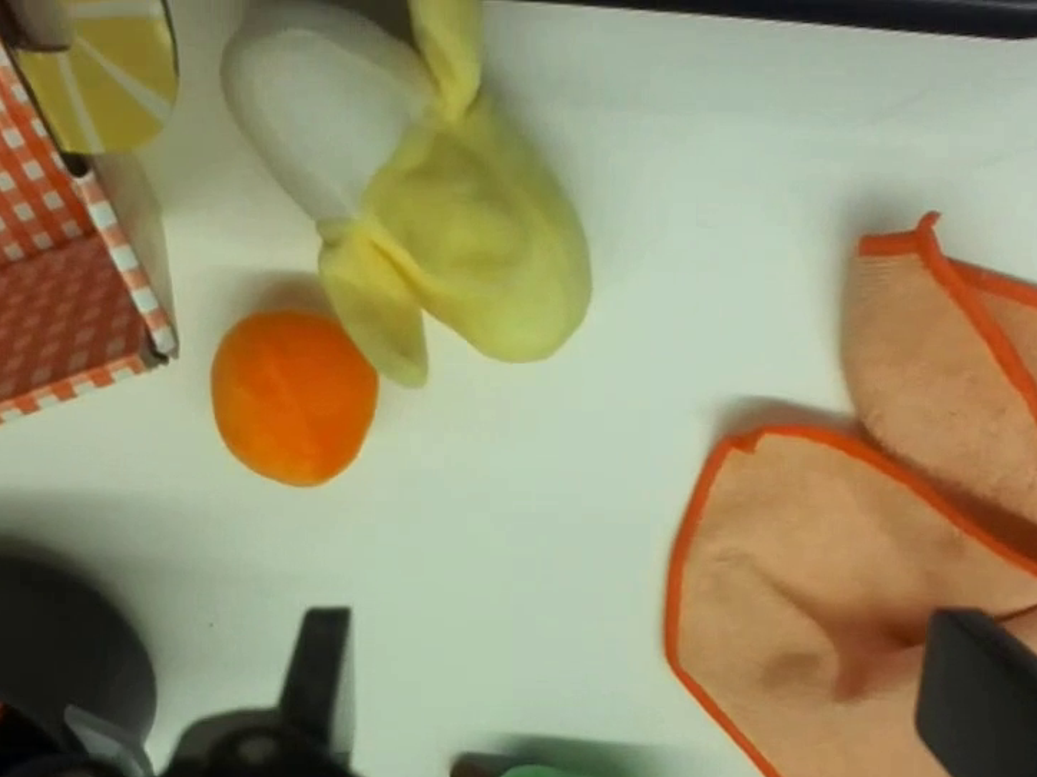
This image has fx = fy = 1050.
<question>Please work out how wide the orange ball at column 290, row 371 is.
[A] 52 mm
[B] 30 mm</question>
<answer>A</answer>
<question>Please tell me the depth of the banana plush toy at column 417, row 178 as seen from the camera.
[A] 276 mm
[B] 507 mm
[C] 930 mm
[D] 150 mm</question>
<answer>A</answer>
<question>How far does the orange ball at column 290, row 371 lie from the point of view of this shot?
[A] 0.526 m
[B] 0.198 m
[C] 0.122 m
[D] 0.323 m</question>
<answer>D</answer>
